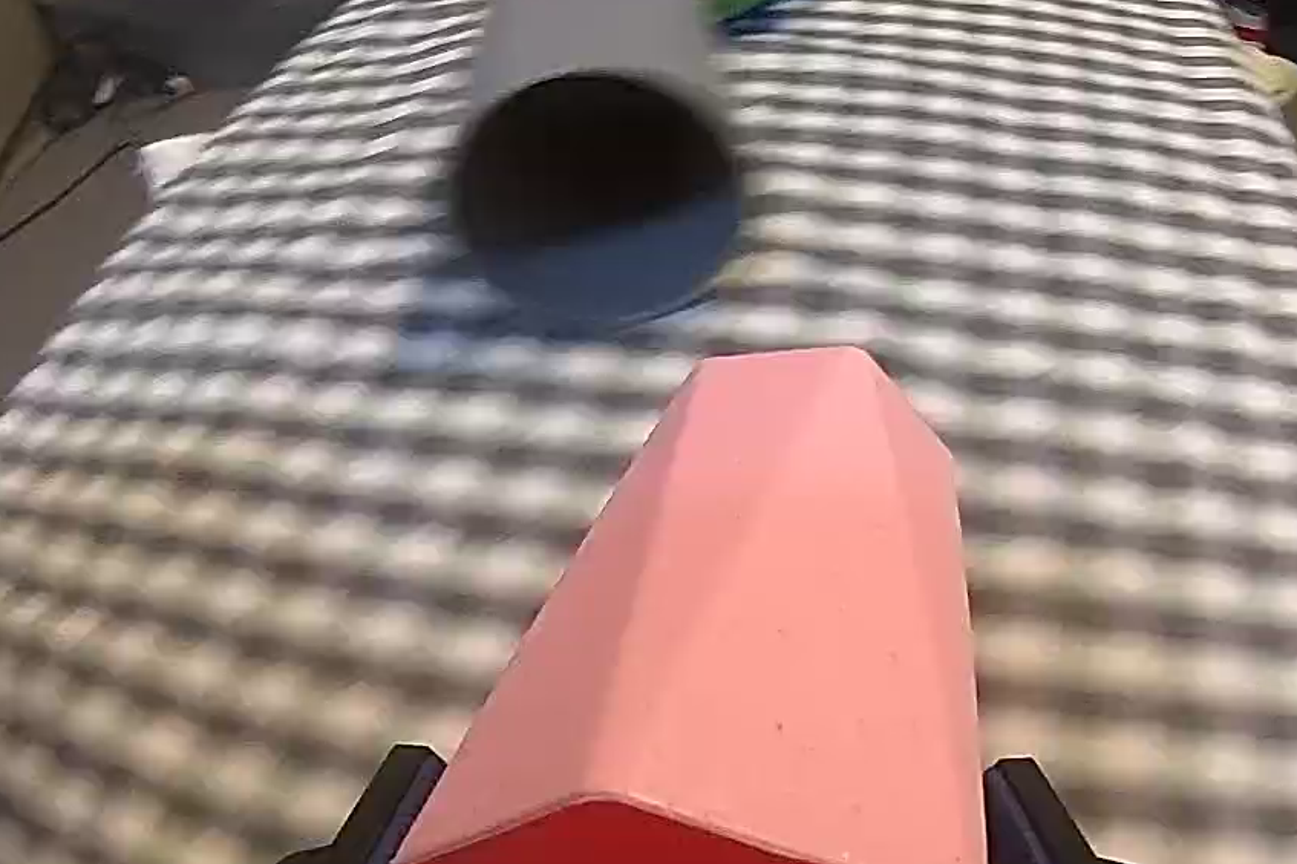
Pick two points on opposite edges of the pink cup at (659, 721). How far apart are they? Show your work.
True size ≈ 5.4 cm
Opposite edges: (464, 736), (976, 698)
Size in the image = √((976 - 464)² + (736 - 698)²) = 513 px
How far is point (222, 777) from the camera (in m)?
0.163
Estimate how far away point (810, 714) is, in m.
0.088
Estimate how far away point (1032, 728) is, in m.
0.158
